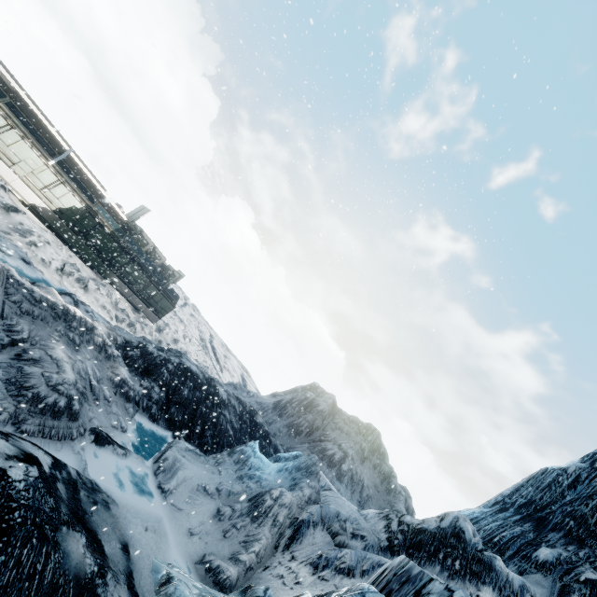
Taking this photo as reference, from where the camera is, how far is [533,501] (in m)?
16.6

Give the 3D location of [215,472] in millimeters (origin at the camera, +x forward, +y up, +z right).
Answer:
(13008, -7581, -3638)

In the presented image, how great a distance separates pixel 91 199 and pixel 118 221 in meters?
4.97

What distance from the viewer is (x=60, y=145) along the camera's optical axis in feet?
71.9

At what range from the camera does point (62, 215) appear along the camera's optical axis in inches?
842

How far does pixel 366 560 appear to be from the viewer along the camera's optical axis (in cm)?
961

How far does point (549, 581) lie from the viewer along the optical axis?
1241 cm

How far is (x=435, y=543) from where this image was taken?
38.1ft

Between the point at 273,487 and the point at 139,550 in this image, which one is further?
the point at 273,487

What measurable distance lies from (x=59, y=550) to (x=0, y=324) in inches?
263

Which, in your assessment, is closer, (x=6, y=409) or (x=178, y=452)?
(x=6, y=409)

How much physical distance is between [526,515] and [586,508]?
2649mm

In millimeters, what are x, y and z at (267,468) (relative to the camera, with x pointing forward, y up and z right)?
(13891, -7922, -1454)

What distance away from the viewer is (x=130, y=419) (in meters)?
12.5

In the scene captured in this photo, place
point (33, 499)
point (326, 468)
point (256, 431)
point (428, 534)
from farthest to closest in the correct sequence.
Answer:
point (326, 468) > point (256, 431) > point (428, 534) > point (33, 499)

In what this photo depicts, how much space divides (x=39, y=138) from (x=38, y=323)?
84.9ft

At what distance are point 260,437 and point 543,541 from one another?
60.7ft

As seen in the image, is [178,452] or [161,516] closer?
[161,516]

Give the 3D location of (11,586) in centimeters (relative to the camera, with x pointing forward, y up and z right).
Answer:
(400, -385, -384)

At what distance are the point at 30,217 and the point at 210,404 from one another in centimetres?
1684

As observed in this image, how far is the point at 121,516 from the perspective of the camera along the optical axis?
25.3 feet

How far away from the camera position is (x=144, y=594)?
6.44 meters

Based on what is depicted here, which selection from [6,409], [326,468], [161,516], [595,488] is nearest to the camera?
[6,409]
